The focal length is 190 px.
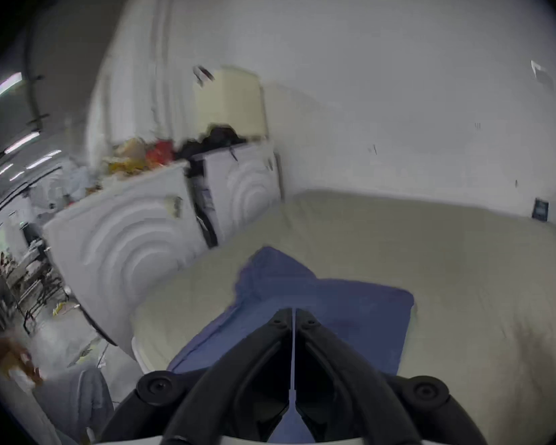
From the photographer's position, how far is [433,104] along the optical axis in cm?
64.6

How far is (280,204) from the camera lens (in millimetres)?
986

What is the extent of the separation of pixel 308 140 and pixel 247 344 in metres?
1.24

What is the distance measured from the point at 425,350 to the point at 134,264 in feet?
2.67

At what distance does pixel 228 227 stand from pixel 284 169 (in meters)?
0.66

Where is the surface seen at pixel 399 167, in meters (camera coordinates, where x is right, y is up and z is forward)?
(0.682, 0.320, 0.905)

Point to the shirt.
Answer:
(339,307)

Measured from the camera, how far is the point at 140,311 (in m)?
0.42

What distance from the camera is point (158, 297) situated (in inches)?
18.29

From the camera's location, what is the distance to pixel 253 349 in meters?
0.07

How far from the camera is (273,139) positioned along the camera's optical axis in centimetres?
127.0

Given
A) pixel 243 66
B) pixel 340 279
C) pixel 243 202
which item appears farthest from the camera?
pixel 243 66

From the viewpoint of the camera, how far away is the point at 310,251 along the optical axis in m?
0.56

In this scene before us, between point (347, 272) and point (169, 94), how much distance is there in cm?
179.8

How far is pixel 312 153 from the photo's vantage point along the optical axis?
1.17 m

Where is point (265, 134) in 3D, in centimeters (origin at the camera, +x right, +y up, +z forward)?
(-9.2, 59.0, 119.2)

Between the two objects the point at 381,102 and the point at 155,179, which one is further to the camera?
the point at 381,102

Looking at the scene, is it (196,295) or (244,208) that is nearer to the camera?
(196,295)
